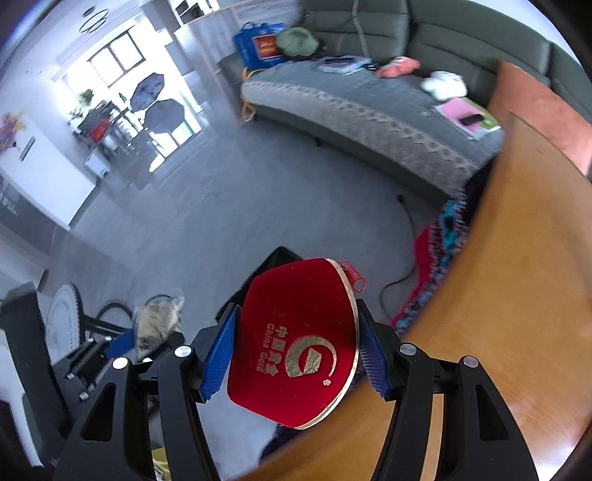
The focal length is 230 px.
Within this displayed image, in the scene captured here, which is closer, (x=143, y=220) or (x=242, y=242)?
(x=242, y=242)

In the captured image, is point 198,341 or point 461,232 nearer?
point 198,341

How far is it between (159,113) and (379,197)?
3642 mm

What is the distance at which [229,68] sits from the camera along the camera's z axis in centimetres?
107.8

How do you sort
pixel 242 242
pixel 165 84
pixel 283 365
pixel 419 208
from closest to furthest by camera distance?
pixel 283 365 → pixel 419 208 → pixel 242 242 → pixel 165 84

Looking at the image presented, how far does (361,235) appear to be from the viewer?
950mm

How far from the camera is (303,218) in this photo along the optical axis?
1060 mm

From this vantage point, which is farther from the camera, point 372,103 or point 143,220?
point 143,220

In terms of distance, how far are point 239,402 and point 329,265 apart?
0.084 meters

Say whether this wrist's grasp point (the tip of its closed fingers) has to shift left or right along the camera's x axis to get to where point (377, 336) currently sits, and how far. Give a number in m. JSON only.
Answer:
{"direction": "right", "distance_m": 0.031}

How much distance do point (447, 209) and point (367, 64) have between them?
0.946m

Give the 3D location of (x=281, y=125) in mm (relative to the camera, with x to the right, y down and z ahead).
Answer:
(-106, -880, 1437)

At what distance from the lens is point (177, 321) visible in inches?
6.57

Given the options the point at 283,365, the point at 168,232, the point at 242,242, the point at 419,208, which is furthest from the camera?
the point at 168,232

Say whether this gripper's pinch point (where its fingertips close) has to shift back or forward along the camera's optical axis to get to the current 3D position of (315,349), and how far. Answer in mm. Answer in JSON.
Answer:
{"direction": "back", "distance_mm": 34}

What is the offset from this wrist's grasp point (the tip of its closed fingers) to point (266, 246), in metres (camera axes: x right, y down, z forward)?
(-0.136, -0.049, 0.911)

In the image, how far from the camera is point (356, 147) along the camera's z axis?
0.862 m

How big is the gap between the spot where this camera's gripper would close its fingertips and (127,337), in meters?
0.169

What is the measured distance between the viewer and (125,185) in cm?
182.2

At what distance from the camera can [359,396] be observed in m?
0.144

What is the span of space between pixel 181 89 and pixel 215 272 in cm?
376.7

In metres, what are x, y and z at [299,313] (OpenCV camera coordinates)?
(0.001, 0.029, 0.100)

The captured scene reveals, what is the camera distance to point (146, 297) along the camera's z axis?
1.092 meters

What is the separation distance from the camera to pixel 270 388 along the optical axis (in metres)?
0.093

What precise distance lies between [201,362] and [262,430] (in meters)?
0.920

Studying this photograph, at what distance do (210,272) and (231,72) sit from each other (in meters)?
1.276

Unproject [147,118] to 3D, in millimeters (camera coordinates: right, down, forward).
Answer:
(-2509, -2220, 2738)
